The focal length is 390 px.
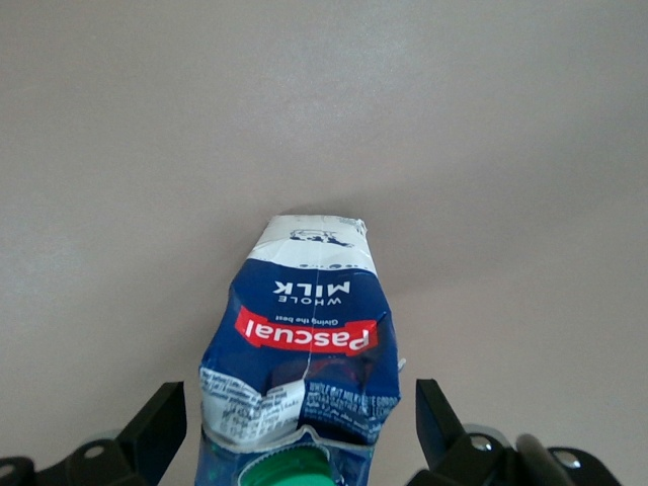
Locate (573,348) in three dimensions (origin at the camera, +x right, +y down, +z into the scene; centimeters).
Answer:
(22.1, 9.3, 34.8)

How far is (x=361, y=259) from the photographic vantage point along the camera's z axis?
0.715 ft

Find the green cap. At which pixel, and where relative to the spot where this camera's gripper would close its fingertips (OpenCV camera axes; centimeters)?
[294, 468], offset (0.1, 1.2, -4.0)

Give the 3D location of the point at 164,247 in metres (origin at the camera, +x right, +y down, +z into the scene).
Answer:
(-0.128, 0.002, 0.310)

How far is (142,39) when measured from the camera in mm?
277

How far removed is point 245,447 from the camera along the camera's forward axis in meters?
0.12

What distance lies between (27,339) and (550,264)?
1.445ft

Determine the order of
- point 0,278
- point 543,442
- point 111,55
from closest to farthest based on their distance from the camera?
1. point 111,55
2. point 0,278
3. point 543,442

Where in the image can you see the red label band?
(307, 334)

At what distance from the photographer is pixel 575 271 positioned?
1.089 ft

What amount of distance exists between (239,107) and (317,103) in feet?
0.19

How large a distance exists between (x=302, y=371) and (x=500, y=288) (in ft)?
0.84

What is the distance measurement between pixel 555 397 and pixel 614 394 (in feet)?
0.18

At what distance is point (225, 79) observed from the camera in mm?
286

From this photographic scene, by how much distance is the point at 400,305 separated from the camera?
330 millimetres

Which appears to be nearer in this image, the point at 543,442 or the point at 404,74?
the point at 404,74

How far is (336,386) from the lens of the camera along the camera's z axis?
0.12m

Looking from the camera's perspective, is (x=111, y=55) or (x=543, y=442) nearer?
(x=111, y=55)

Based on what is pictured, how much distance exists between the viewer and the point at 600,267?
1.090 feet
